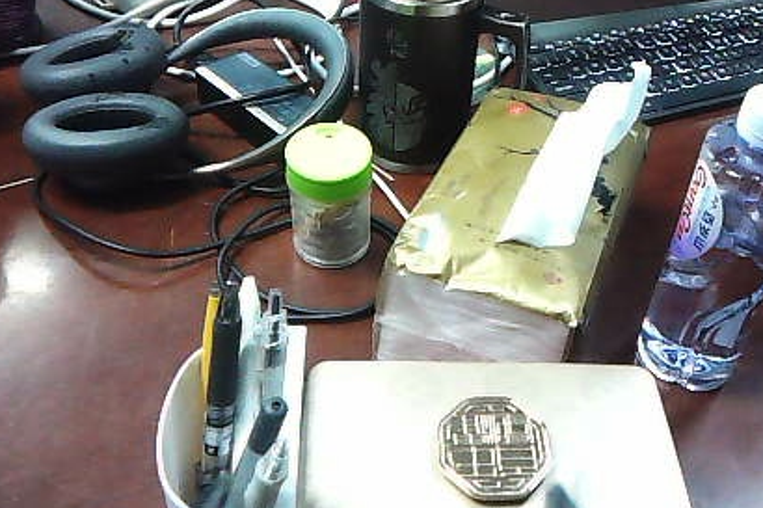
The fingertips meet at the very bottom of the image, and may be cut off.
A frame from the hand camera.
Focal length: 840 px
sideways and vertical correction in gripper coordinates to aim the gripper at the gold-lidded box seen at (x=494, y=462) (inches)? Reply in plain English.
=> Aligning the claw with the gold-lidded box seen at (x=494, y=462) in the end effector's frame takes 0.6 inches to the right and 7.2 inches down.
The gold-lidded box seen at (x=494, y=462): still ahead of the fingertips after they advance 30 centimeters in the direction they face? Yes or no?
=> No.
